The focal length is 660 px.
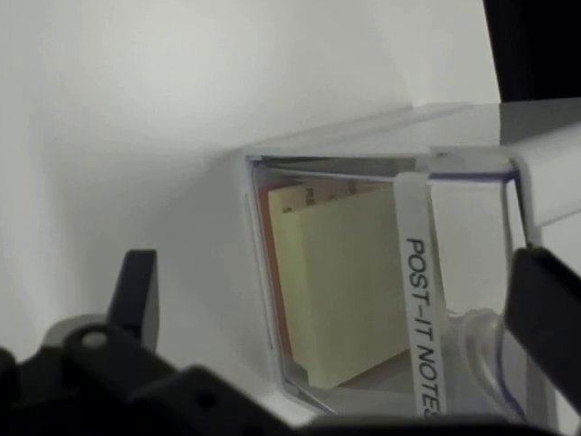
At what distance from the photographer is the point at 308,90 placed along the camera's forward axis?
11.67 inches

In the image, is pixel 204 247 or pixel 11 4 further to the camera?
pixel 204 247

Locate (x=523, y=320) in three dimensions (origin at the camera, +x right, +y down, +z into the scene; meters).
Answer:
(0.054, 0.024, 0.164)

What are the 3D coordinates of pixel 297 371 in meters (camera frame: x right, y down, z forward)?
(0.002, 0.064, 0.281)

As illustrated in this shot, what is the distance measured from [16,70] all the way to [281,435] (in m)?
0.18

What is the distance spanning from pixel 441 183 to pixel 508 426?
9.9 centimetres

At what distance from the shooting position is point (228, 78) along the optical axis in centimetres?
27.0

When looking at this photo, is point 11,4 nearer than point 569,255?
No

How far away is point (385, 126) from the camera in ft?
0.93

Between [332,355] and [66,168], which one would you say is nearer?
[66,168]

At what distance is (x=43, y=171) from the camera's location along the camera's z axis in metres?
0.23

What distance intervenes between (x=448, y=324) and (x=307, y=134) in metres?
0.12

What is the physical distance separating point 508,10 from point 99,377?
64.69 inches

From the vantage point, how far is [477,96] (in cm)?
36.6

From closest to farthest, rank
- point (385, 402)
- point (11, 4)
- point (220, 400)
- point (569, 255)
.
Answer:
1. point (220, 400)
2. point (569, 255)
3. point (11, 4)
4. point (385, 402)

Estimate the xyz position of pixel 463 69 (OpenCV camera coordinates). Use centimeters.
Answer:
(9.1, -7.9, 35.9)

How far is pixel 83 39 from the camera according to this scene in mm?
229

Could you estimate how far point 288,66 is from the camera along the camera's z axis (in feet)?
0.94

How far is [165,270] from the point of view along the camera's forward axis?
0.26m

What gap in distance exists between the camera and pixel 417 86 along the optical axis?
13.36 inches

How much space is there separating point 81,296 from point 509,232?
0.15 m

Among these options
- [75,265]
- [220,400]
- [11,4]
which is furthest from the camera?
[75,265]

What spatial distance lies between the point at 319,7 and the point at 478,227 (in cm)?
15.1
